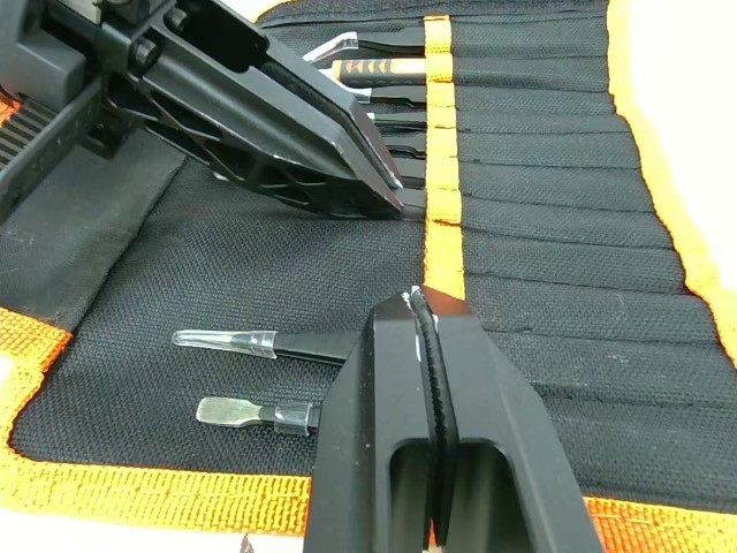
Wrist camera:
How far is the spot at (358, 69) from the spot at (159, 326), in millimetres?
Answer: 128mm
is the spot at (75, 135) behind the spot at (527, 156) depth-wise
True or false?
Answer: False
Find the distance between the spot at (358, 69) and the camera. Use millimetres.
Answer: 185mm
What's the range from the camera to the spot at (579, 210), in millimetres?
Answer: 133mm
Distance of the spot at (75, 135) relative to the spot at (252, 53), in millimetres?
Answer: 51mm
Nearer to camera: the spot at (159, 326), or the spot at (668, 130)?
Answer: The spot at (159, 326)
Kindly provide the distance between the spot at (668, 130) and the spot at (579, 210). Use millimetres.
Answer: 57mm
